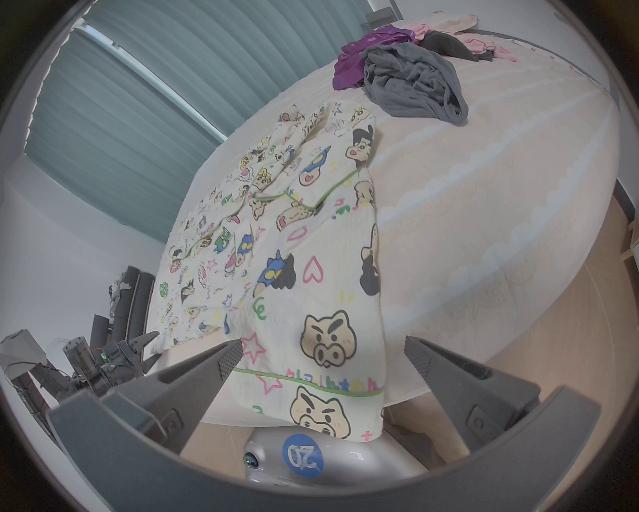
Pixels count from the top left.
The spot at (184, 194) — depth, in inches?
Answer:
~58.2 inches
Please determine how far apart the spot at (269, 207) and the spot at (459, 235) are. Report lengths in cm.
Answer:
~21.3 centimetres
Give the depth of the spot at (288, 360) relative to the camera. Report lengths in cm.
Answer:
~12.4 centimetres
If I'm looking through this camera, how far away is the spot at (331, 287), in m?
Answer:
~0.129 metres
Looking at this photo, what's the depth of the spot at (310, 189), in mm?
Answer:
~179 millimetres
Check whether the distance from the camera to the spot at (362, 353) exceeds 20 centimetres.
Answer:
No
